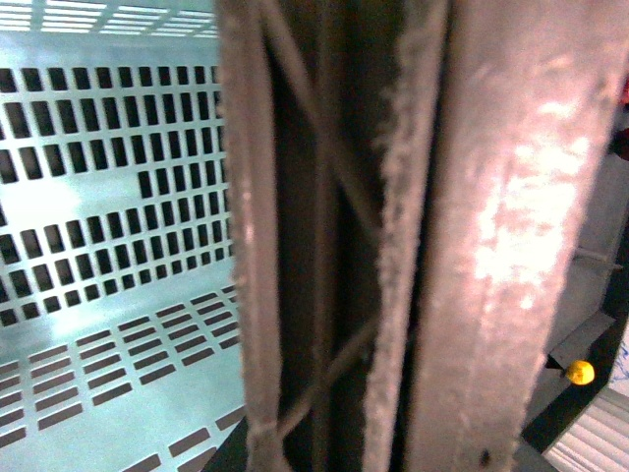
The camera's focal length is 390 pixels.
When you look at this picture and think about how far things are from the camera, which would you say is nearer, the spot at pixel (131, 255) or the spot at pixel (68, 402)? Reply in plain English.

The spot at pixel (68, 402), by the look of it.

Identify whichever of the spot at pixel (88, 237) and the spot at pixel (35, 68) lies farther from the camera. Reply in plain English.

the spot at pixel (88, 237)

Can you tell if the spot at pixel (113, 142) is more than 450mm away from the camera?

No.

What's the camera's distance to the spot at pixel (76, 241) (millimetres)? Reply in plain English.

Close to 282mm.

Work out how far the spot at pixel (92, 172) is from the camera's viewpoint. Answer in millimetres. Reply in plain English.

That's 275mm.

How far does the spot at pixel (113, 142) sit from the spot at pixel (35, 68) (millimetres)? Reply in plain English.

Just about 60mm.

